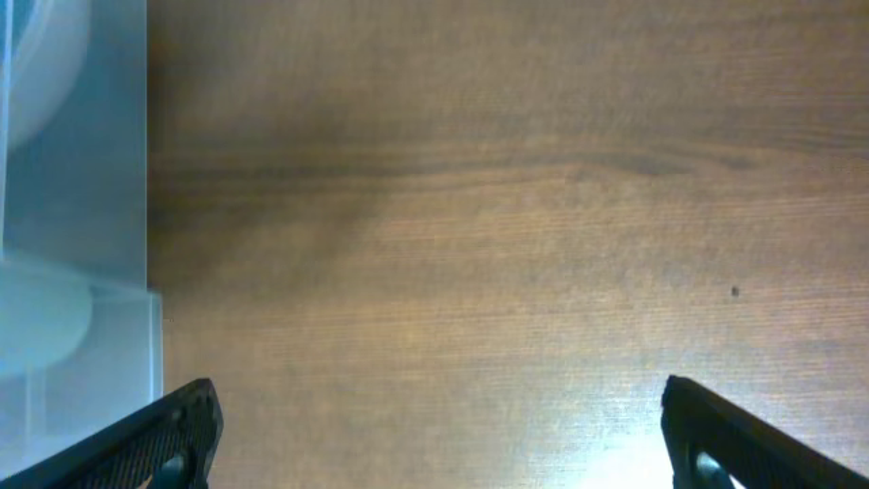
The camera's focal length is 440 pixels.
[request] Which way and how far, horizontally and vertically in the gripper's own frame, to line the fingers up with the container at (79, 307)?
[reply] 157 millimeters left, then 36 millimeters down
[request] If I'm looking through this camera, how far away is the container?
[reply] 195 millimeters
